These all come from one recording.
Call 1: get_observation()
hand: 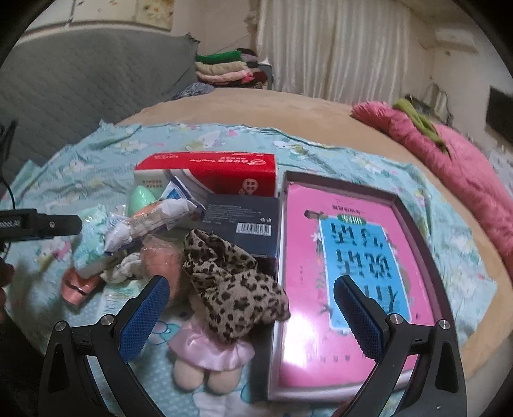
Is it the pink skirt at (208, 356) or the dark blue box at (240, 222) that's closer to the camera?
The pink skirt
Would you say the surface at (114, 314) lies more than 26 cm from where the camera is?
No
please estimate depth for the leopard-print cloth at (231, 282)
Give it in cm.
Approximately 13.2 cm
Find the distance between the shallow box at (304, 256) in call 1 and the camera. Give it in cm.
Approximately 22.3 cm
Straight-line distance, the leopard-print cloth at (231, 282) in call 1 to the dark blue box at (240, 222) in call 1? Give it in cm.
Approximately 6.2 cm
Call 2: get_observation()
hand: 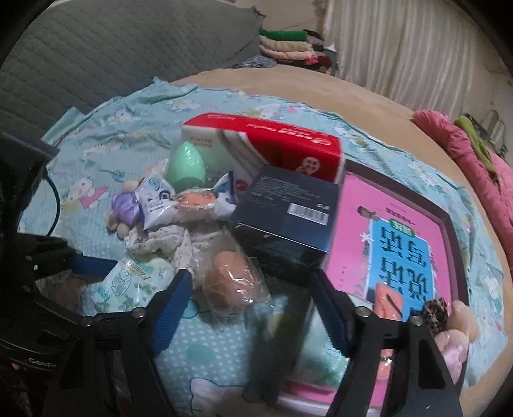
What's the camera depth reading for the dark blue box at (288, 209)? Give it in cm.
Approximately 14.6 cm
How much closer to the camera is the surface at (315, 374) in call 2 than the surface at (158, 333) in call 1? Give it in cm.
5.3 cm
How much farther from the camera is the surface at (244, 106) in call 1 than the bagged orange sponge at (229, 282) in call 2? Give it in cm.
69.9 cm
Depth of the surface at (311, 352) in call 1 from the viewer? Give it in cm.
Approximately 14.0 cm
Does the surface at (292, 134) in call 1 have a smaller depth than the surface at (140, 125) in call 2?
No
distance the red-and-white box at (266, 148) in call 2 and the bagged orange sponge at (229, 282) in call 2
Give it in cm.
Approximately 12.7 cm
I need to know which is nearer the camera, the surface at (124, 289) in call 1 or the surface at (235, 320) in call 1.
The surface at (235, 320) in call 1
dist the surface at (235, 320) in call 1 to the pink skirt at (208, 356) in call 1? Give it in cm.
Approximately 3.5 cm
